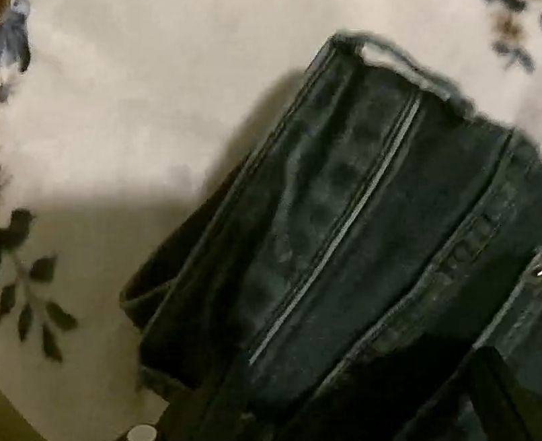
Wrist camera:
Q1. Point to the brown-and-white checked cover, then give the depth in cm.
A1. No brown-and-white checked cover in this image.

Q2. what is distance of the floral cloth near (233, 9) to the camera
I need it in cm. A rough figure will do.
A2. 16 centimetres.

